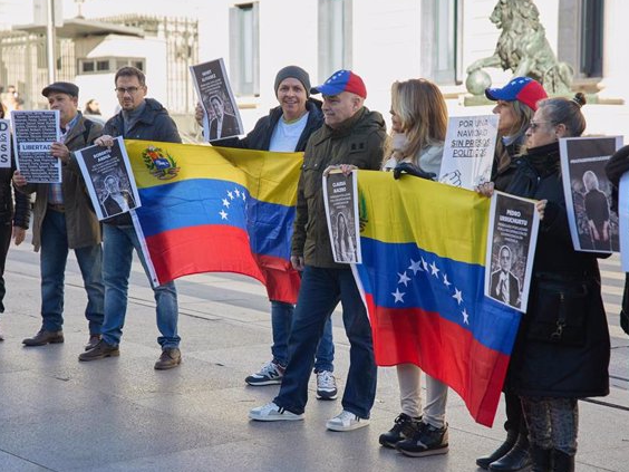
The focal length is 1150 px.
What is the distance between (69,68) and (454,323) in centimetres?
3282

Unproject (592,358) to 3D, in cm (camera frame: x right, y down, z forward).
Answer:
(122, 54, 510)

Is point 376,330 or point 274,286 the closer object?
point 376,330

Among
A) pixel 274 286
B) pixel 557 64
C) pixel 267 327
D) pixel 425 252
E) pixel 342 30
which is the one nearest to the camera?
pixel 425 252

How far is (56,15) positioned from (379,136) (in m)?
19.3

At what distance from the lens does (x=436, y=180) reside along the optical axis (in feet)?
19.9

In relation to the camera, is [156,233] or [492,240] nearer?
[492,240]

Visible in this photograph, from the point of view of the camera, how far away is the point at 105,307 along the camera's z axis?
8302 mm

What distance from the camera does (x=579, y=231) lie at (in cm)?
494

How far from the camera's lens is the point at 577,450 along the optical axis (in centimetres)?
555

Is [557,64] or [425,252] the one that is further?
[557,64]

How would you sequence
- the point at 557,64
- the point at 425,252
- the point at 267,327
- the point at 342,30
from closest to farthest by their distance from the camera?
the point at 425,252 < the point at 267,327 < the point at 557,64 < the point at 342,30

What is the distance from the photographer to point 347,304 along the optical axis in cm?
637

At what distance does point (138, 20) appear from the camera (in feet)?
119

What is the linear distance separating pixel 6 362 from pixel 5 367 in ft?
0.66

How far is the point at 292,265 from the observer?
6.83 meters

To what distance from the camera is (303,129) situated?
734 cm

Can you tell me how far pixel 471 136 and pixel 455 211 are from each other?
1.23 ft

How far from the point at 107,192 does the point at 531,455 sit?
359 centimetres

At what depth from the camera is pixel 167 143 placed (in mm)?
7858

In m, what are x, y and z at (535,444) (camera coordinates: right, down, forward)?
(1.02, 0.96, 5.33)

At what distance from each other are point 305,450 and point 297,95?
2.32 m

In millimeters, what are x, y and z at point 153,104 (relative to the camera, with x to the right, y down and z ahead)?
(-1127, -921, 8052)
